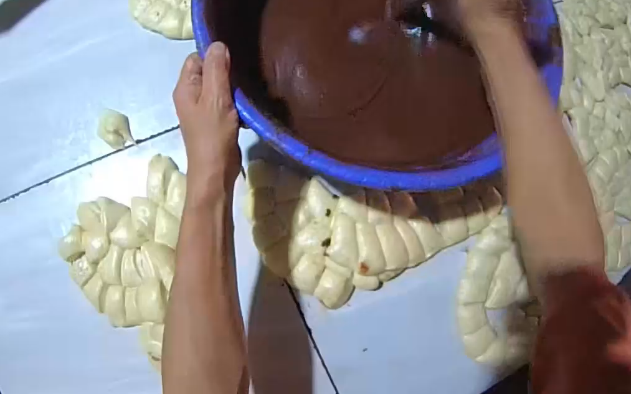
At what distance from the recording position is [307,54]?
1.435 feet

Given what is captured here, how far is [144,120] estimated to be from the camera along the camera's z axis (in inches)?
18.24

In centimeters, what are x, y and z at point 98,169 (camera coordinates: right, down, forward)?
(-28.6, -2.7, 44.8)

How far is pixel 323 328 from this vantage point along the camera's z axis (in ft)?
1.47

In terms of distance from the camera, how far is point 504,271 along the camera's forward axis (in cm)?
45.9

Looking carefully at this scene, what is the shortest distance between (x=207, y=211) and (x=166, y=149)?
19.1 cm

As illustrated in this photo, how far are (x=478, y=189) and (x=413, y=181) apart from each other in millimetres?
185

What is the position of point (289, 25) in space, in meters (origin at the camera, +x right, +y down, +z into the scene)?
(-0.033, -0.211, 0.439)

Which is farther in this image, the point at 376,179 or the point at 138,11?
the point at 138,11

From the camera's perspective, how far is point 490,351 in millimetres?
449

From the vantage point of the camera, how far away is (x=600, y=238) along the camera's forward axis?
9.95 inches

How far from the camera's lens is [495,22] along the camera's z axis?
0.846 feet

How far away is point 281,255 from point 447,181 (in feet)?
0.68

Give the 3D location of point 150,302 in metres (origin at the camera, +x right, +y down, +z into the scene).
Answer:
(-0.192, 0.132, 0.413)

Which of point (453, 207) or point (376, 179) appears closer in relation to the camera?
point (376, 179)

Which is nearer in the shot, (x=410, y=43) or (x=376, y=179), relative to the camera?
(x=376, y=179)

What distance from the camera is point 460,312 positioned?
45.6 cm

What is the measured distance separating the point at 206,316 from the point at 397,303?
24.9 cm

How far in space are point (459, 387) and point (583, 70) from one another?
20.84 inches

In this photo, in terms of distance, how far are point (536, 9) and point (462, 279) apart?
353mm

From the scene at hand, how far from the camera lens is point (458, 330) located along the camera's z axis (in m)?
0.45
